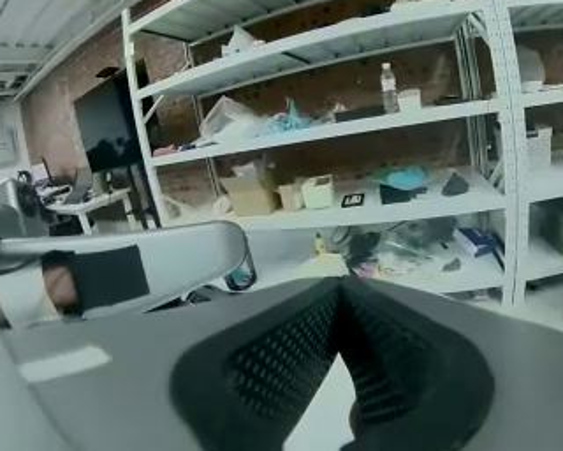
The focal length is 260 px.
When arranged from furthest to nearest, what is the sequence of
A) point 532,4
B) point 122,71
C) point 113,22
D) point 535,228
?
1. point 113,22
2. point 122,71
3. point 535,228
4. point 532,4

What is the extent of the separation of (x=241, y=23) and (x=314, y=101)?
788 mm

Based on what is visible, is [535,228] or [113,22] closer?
[535,228]

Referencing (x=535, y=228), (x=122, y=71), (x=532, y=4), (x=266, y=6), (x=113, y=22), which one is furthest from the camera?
(x=113, y=22)

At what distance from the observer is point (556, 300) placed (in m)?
0.904

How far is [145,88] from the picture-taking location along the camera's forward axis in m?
1.379

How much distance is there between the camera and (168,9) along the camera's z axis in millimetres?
1123

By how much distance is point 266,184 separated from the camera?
54.65 inches

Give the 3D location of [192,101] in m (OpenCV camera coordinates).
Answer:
(-0.763, -0.963, 2.019)

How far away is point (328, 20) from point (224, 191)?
157.0cm

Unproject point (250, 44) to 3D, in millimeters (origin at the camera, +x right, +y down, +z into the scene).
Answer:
(-212, -967, 1260)

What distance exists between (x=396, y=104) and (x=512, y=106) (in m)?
0.486

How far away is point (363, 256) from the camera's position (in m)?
1.512

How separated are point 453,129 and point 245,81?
1445 mm

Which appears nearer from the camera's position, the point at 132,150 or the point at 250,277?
the point at 250,277

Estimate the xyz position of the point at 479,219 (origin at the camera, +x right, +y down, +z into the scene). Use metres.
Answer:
(1.198, 0.026, 1.381)

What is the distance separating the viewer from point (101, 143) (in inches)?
86.33

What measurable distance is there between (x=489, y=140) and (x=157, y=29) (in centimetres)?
223.9

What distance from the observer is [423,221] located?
145.6cm

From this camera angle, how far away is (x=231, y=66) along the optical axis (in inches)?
44.01

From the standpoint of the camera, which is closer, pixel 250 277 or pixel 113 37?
pixel 250 277

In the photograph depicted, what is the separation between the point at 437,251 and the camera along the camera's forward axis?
1355 mm

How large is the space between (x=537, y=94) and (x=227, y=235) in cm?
120.0
